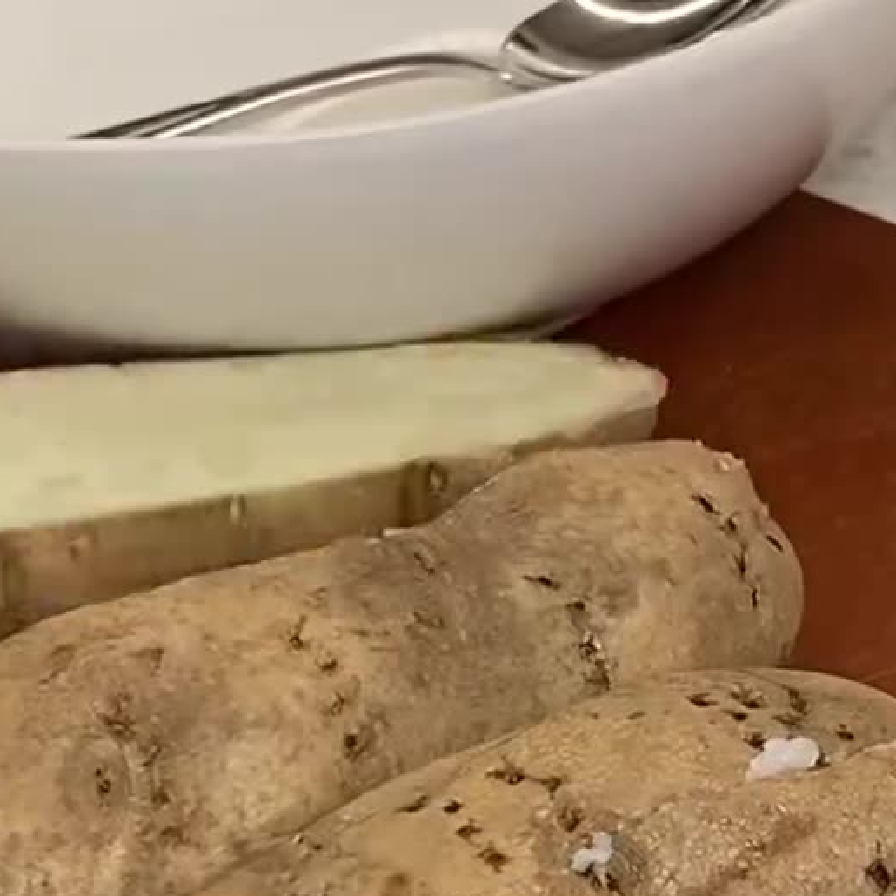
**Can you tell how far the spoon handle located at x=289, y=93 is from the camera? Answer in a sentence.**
The spoon handle located at x=289, y=93 appears at a camera distance of 71.4 cm.

